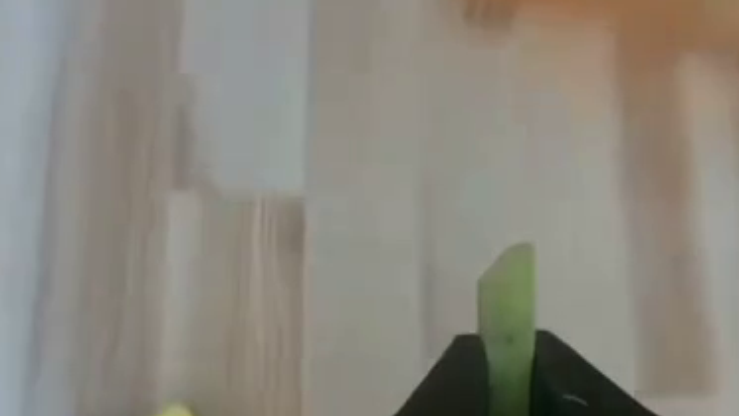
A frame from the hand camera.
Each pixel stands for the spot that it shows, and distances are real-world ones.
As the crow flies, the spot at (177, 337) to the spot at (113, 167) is 5.8 cm.
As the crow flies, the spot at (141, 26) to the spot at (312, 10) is 6.0 cm.
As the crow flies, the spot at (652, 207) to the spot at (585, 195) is 3.6 cm.
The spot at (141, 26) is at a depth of 23.1 cm.
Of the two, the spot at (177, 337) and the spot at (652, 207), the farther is the spot at (652, 207).
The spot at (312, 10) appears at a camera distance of 25.1 cm.
